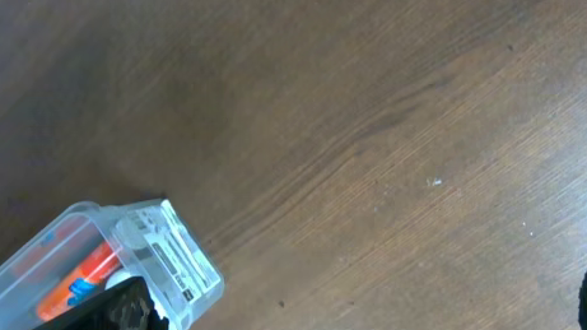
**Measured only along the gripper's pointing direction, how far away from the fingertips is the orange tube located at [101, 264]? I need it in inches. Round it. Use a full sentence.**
Ignoring sideways offset, the orange tube located at [101, 264] is ahead of the fingertips along the tool axis by 9 in.

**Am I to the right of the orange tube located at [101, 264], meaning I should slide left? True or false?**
true

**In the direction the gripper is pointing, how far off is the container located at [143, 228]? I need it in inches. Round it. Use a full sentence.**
Projected onto the approach axis, the distance from the fingertips to the container located at [143, 228] comes to 8 in.

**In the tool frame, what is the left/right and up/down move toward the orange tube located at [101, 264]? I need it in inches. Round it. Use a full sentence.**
Aligning the claw with the orange tube located at [101, 264] in the gripper's own frame takes 9 in left and 7 in down.

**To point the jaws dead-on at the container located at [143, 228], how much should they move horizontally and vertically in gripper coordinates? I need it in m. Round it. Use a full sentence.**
To line the gripper up with the container located at [143, 228] in its own frame, it should move 0.18 m left and 0.13 m down.

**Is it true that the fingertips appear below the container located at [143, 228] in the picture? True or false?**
True.

